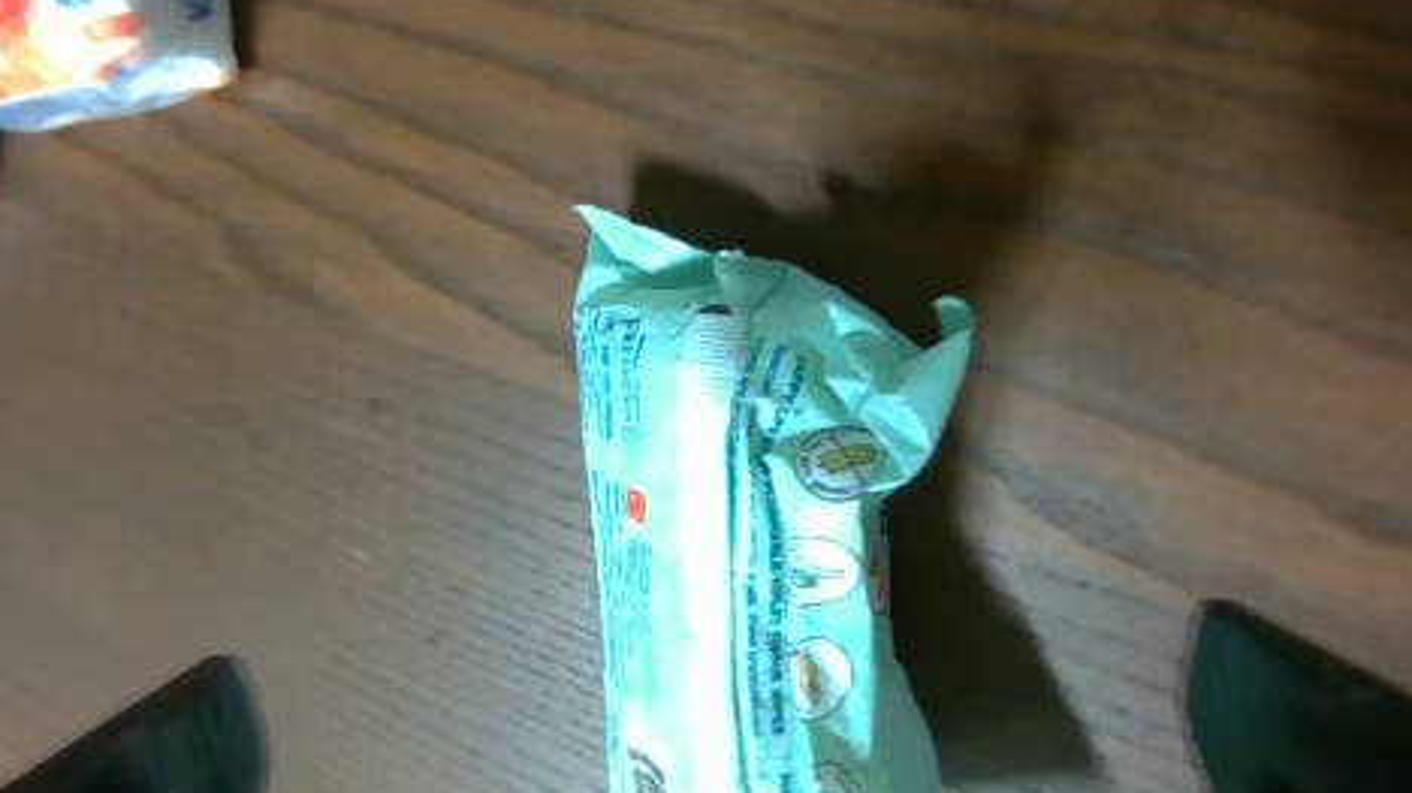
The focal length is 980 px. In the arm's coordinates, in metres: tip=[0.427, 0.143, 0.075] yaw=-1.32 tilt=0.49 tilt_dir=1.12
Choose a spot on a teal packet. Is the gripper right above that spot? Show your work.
Teal packet: pixel (764, 402)
Going straight down, the gripper lands at: (811, 574)
Gap right in the picture: about -0.007 m
Gap up in the picture: about 0.024 m
Picture right, in the arm's axes = (cos(yaw), sin(yaw)) = (cos(-1.32), sin(-1.32)) = (0.248, -0.969)
Picture up, in the arm's axes = (-sin(yaw), cos(yaw)) = (0.969, 0.248)
Move = gap right * picture right + gap up * picture up = -0.007 * (0.248, -0.969) + 0.024 * (0.969, 0.248) = (0.022, 0.013) m
New position = tip + move = (0.427, 0.143) + (0.022, 0.013) = (0.449, 0.156) m
Length of the move = sqrt(0.022^2 + 0.013^2) = 0.026 m
Lined up (within 0.02 m)? 0.026 >= 0.02, so no
